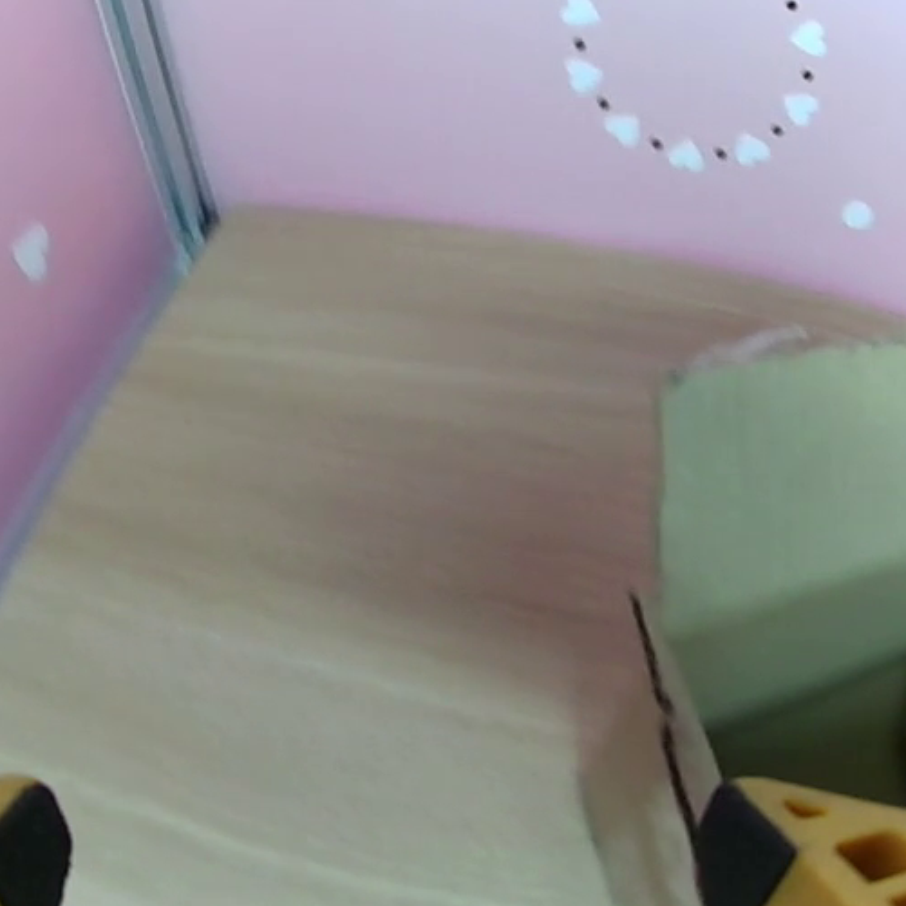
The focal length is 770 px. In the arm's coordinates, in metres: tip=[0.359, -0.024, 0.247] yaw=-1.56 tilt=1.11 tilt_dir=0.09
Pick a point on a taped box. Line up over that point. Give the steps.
Taped box: at (865, 613)
Going straight down, the gripper lands at: (465, 896)
Error right in the image ≈ 0.150 m
Error up in the image ≈ 0.068 m
Image right, in the arm's axes = (cos(yaw), sin(yaw)) = (cos(-1.56), sin(-1.56)) = (0.011, -1.000)
Image up, in the arm's axes = (-sin(yaw), cos(yaw)) = (1.000, 0.011)
Move = error right × image right + error up × image up = 0.150 × (0.011, -1.000) + 0.068 × (1.000, 0.011) = (0.070, -0.149) m
Goal = tip + move = (0.359, -0.024) + (0.070, -0.149) = (0.429, -0.173) m
Distance to move = √(0.070² + (-0.149)²) = 0.165 m
Lined up before the move (within 0.02 m)? 0.165 ≥ 0.02, so no
